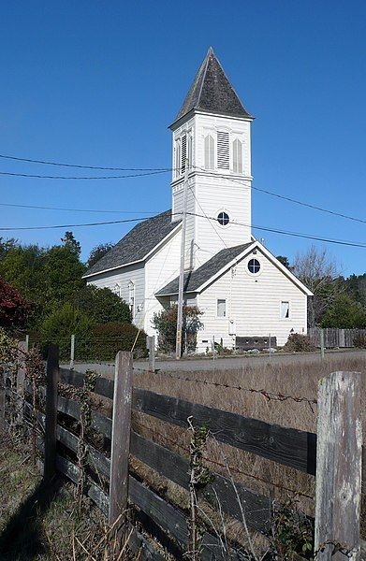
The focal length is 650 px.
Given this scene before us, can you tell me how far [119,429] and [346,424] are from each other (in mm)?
2559

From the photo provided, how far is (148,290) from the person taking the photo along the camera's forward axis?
3938 cm

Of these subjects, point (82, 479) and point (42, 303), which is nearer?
point (82, 479)

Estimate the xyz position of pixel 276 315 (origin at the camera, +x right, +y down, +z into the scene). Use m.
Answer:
(5.42, 2.03, 37.81)

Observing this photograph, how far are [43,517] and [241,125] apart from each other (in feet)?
121

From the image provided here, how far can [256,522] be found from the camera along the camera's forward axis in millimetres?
3318

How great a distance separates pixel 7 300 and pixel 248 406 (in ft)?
38.1

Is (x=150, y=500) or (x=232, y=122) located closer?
(x=150, y=500)

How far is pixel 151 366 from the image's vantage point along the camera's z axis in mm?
19422

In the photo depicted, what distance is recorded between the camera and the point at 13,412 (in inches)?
359

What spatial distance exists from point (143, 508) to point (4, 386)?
6.06m

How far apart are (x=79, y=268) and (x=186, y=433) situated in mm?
51438

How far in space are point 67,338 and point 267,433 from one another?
2668 centimetres

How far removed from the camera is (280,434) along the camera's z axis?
3199 mm

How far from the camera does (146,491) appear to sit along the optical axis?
4.53m

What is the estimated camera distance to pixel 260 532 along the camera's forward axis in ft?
11.0

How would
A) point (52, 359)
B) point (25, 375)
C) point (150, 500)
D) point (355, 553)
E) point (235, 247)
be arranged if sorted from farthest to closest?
point (235, 247) → point (25, 375) → point (52, 359) → point (150, 500) → point (355, 553)

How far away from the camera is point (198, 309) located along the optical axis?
3556 cm

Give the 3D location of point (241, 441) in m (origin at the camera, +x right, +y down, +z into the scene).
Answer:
(0.32, 0.88, 3.57)

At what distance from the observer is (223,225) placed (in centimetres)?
3938

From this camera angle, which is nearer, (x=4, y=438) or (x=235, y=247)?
(x=4, y=438)

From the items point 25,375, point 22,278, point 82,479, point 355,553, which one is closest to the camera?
point 355,553

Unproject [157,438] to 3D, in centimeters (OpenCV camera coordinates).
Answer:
(-31, 192, 795)
